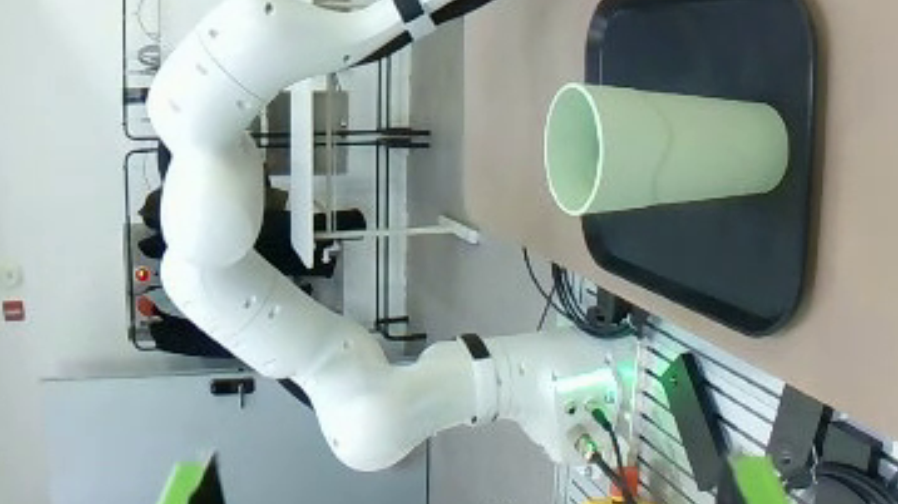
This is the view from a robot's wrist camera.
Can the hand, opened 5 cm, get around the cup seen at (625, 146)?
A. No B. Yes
A
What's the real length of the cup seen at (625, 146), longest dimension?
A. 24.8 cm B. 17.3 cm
B
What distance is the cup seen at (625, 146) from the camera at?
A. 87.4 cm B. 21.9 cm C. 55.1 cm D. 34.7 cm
C
